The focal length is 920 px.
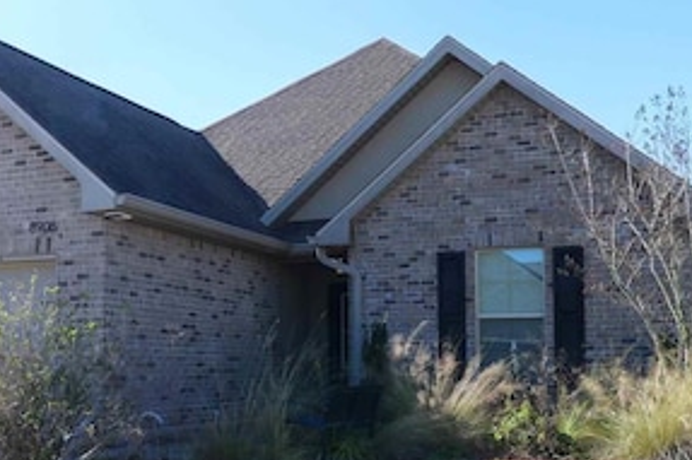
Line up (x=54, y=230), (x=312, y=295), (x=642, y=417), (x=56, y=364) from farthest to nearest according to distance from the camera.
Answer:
1. (x=312, y=295)
2. (x=54, y=230)
3. (x=642, y=417)
4. (x=56, y=364)

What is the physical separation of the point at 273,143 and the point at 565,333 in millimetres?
7658

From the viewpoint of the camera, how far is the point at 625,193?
12.3 metres

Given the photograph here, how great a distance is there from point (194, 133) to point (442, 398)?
31.3ft

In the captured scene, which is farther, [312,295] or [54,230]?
[312,295]

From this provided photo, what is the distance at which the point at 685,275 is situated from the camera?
11.9 m

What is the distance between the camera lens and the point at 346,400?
33.3 ft

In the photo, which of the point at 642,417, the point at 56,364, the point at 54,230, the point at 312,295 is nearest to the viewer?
the point at 56,364

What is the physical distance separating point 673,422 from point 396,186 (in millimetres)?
5504

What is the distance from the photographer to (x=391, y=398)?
36.2 feet

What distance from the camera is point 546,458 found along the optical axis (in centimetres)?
993

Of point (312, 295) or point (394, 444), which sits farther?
point (312, 295)

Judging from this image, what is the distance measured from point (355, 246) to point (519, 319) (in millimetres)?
2508

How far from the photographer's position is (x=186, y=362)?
1229 centimetres

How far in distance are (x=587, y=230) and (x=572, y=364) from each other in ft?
5.84

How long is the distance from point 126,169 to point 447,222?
4450 millimetres

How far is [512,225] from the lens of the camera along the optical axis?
12.8 m

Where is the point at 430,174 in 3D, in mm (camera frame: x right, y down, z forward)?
(1164, -761, 13213)

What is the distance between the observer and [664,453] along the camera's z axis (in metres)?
8.95

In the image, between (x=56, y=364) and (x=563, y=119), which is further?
(x=563, y=119)

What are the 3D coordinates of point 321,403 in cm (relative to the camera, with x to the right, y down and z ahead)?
(-28, 196, 1029)

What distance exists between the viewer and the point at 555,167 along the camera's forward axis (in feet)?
41.8

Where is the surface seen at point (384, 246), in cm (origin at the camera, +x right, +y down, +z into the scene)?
(53, 25, 1326)
